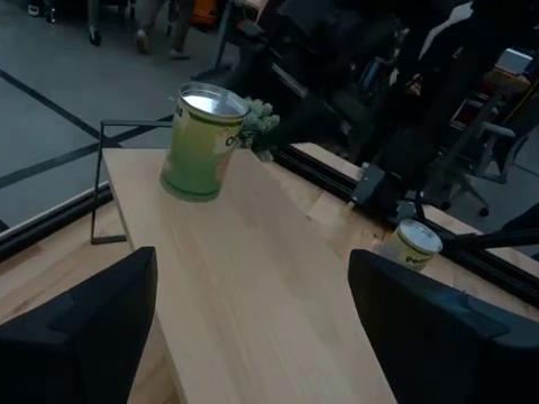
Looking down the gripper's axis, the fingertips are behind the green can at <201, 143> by 232 mm.
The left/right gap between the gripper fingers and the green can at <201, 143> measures 35 mm to the left.
